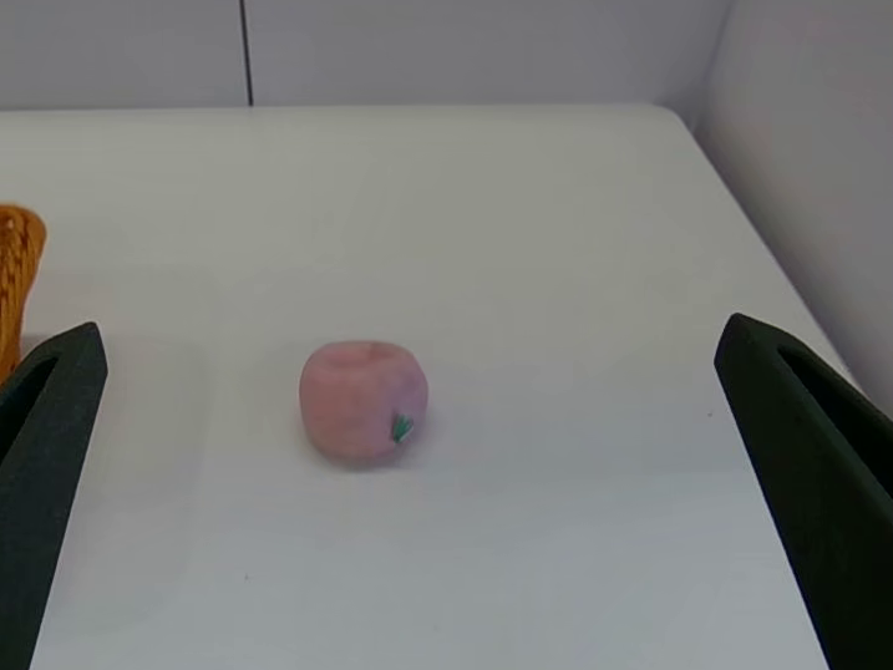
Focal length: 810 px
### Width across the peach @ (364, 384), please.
I'd estimate 6.0 centimetres.

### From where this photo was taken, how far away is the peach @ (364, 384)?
Around 36.9 centimetres.

